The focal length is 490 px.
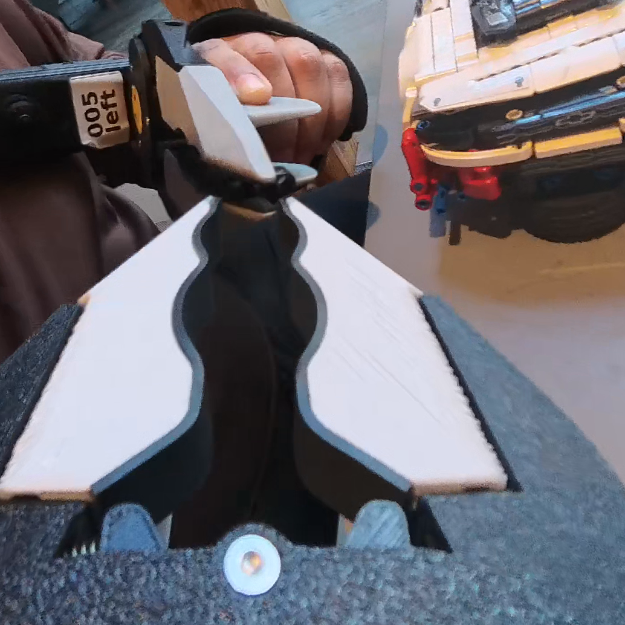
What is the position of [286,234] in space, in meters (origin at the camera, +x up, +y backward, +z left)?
(0.022, -0.127, 0.008)

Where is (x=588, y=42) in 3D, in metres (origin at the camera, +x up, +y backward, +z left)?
(0.093, -0.167, -0.092)

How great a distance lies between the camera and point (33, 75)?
0.21 m

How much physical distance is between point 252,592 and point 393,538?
1.8 cm

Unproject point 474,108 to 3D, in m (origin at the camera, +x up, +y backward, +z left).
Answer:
(0.079, -0.184, -0.060)

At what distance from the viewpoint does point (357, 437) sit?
7.4 cm

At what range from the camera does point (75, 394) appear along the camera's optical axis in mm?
74

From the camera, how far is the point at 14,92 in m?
0.21

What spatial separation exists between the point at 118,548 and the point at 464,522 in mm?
42

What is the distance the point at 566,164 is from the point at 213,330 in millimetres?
206

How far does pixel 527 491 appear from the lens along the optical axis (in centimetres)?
7.0

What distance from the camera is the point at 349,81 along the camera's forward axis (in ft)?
0.81

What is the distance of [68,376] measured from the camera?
76mm

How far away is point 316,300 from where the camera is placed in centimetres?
9.8

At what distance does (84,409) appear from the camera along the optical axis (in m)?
0.07
